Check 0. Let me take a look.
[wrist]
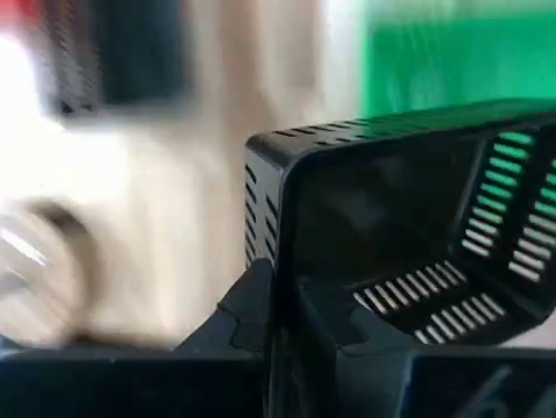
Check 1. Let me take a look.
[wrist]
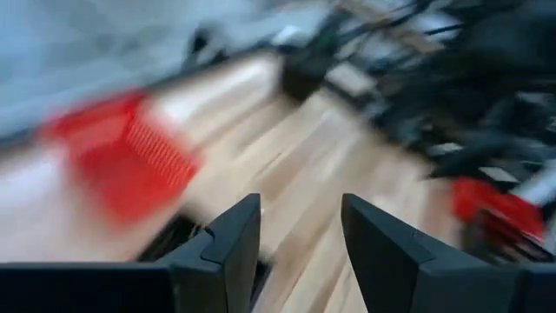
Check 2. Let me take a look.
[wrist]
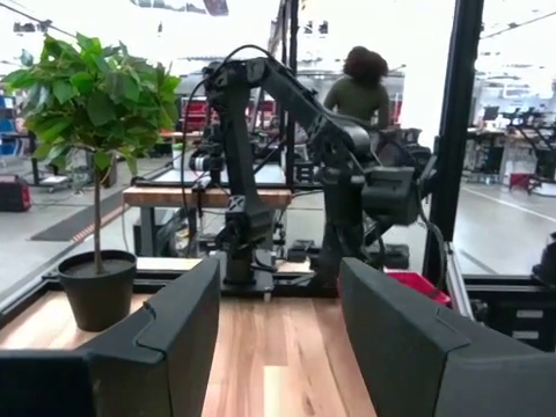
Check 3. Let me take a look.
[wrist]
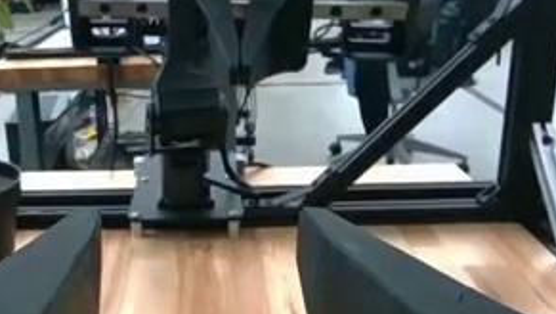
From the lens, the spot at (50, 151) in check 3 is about 79 inches away.
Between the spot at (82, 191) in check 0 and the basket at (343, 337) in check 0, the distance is 13 inches.
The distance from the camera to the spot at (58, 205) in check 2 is 189 inches.
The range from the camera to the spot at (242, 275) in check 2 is 28 inches.
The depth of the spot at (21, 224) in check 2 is 155 inches.
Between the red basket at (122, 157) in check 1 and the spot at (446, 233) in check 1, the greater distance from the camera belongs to the spot at (446, 233) in check 1.
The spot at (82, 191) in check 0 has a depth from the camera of 13 inches.
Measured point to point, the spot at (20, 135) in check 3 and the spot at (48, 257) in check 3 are 76 inches apart.
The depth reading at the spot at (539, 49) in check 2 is 193 inches.
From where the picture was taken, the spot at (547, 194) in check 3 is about 28 inches away.
